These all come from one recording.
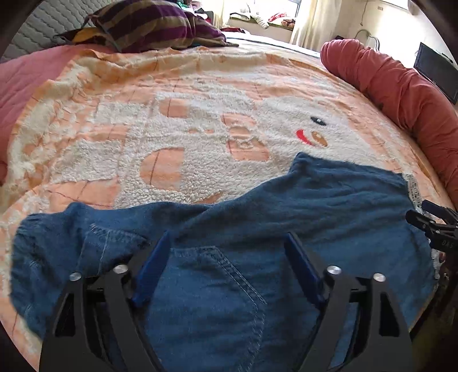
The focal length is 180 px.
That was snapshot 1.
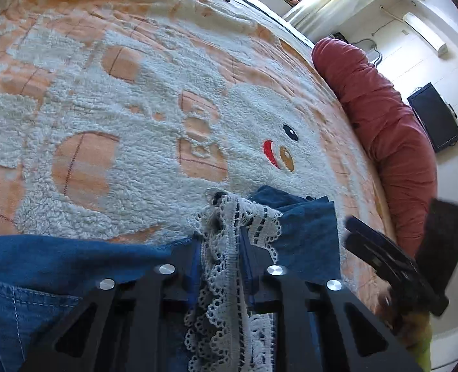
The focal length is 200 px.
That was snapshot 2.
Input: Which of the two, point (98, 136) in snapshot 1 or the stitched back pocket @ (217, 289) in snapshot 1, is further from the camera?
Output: point (98, 136) in snapshot 1
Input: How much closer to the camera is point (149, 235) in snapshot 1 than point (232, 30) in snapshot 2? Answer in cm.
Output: 22.7
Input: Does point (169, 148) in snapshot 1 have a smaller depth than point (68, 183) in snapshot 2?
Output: Nope.
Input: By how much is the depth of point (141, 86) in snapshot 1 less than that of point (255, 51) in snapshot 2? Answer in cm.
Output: 8.1
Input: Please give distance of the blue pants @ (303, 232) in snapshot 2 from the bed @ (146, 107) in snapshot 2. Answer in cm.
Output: 17.7
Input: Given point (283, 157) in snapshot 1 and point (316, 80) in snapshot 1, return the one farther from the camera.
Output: point (316, 80) in snapshot 1
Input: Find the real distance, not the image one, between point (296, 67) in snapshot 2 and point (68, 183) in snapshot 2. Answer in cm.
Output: 61.4
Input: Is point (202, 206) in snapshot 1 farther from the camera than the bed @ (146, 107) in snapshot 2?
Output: Nope.
